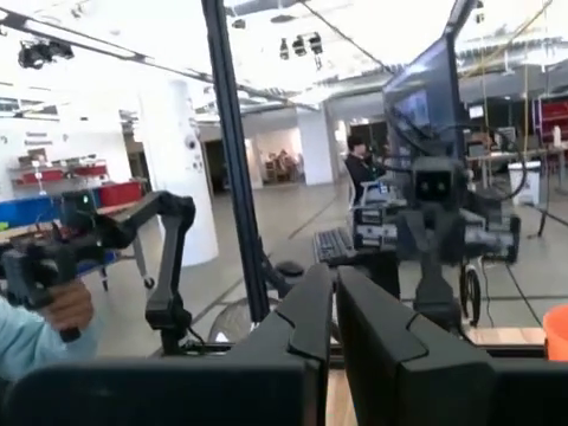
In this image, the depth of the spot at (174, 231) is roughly 88.1 centimetres.
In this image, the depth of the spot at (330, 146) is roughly 523.0 centimetres.
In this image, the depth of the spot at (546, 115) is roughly 500.2 centimetres.
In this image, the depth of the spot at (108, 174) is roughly 494.7 centimetres.
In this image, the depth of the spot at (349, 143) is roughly 499.6 centimetres.
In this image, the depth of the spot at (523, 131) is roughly 490.2 centimetres.
